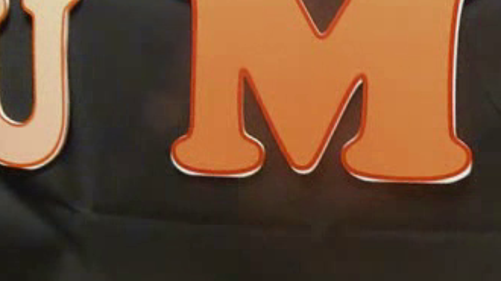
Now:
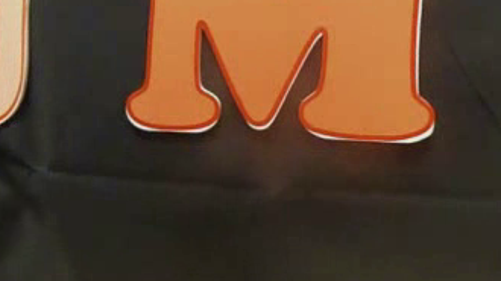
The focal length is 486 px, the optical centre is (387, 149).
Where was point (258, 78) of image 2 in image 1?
[301, 123]
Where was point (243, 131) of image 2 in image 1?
[287, 175]
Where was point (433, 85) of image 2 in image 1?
[469, 127]
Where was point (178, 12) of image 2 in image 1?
[220, 60]
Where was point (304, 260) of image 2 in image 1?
out of view
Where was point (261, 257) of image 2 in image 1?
out of view
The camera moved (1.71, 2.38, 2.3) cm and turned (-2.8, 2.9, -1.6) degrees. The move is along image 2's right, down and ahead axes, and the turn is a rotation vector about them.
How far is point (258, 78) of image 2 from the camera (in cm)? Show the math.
In image 1: (301, 123)
Lens distortion: too large to triangulate
Estimated depth ≈ 49.8 cm
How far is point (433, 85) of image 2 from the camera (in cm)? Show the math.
In image 1: (469, 127)
Lens distortion: too large to triangulate
Estimated depth ≈ 50.2 cm
